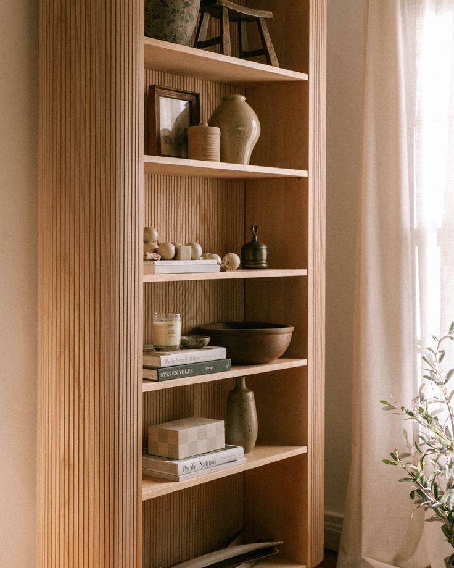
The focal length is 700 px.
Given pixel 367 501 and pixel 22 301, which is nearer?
pixel 22 301

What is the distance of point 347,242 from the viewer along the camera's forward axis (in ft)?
9.57

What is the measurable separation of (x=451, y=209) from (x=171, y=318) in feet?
3.46

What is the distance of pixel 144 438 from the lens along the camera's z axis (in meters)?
2.34

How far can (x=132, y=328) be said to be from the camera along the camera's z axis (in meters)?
1.90

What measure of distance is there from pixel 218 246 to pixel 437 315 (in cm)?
83

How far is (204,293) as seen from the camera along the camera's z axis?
100 inches

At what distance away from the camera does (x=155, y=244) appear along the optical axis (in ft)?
6.98

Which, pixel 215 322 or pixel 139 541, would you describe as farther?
pixel 215 322

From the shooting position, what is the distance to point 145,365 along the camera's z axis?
2053 millimetres

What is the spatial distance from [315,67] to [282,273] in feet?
2.43

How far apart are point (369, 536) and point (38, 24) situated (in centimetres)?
210

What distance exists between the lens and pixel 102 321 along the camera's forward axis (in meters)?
1.86

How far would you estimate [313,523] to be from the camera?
252 centimetres

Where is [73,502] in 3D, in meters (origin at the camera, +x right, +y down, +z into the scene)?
(-0.42, 0.60, 1.91)

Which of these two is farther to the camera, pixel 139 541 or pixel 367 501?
pixel 367 501

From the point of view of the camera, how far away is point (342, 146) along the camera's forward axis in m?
2.91

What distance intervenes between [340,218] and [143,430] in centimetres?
123

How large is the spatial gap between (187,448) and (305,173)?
1.02m

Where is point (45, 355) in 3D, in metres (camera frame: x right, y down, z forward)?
(-0.52, 0.21, 2.00)

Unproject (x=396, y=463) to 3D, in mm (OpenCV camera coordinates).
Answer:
(515, 545, 2113)
